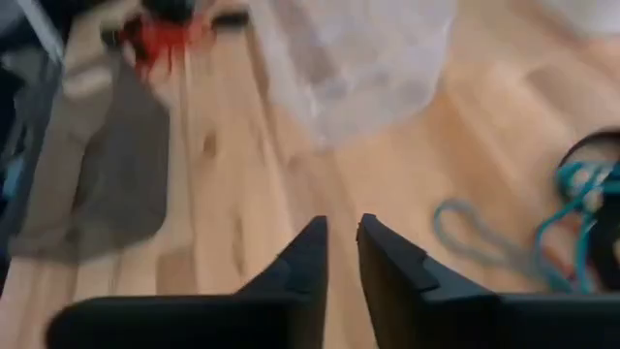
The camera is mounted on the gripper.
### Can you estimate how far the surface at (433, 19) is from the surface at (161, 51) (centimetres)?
The segment joining the surface at (161, 51) and the surface at (433, 19) has a length of 35.8 cm.

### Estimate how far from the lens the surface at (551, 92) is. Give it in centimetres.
The surface at (551, 92) lies at roughly 24.4 cm from the camera.

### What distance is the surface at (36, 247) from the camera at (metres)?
The range from the camera to the surface at (36, 247) is 0.262 m.

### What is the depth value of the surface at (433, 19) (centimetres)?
Looking through the camera, the surface at (433, 19) is about 31.6 cm away.

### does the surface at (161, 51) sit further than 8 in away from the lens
yes

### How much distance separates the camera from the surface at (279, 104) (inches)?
In this image, the depth of the surface at (279, 104) is roughly 12.7 in.

